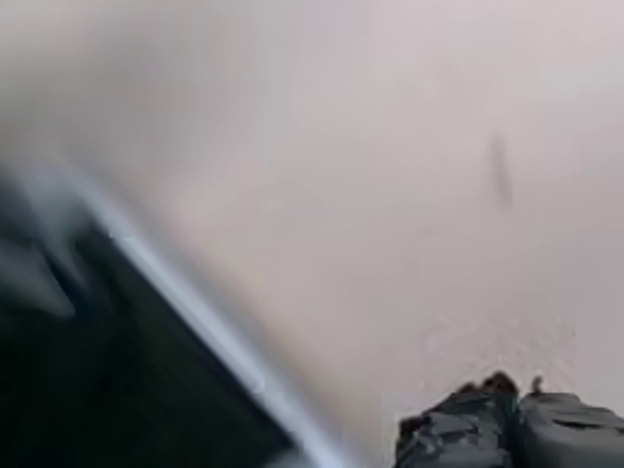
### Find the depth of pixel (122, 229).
197 mm

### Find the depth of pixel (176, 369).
170 mm

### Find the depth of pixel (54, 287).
183 mm

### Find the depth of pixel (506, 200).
181 mm

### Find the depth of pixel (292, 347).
169 mm

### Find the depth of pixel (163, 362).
172 mm

